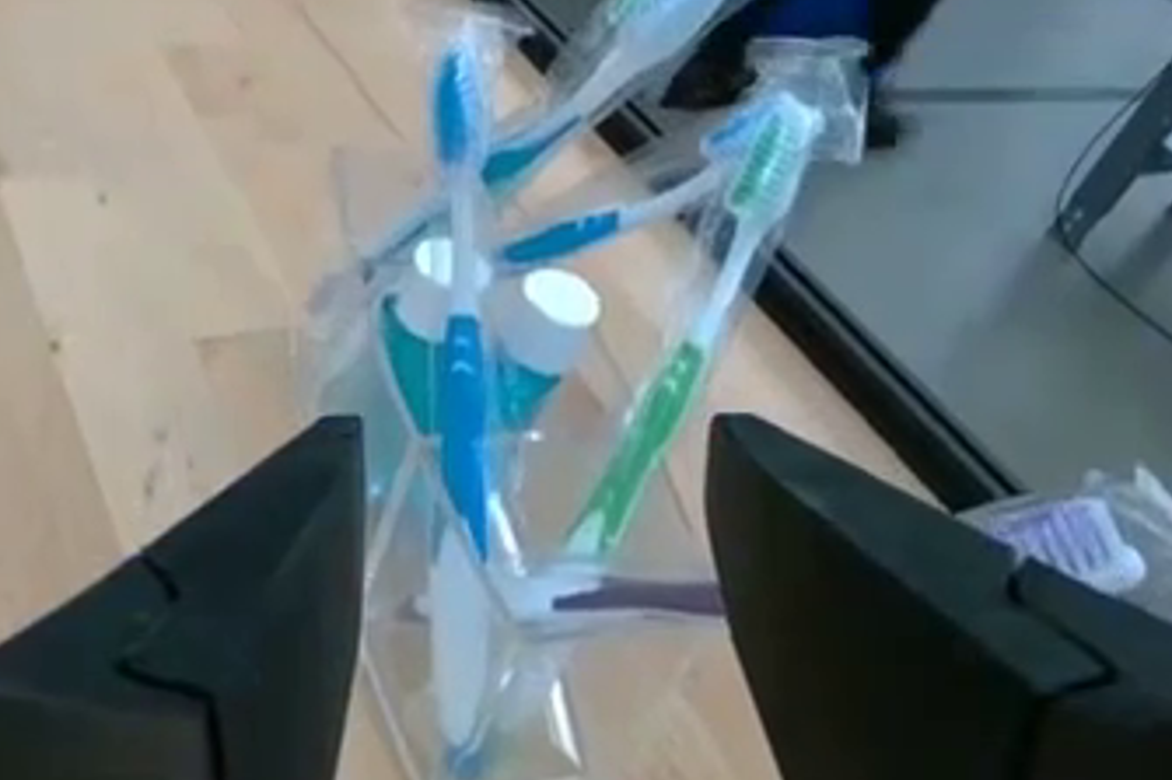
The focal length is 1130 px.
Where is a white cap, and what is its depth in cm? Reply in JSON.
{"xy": [547, 313], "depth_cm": 30.1}
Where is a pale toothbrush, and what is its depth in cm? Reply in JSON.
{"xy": [764, 187], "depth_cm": 27.8}
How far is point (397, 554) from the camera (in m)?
0.343
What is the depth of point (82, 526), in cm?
32.6
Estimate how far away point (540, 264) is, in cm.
34.3
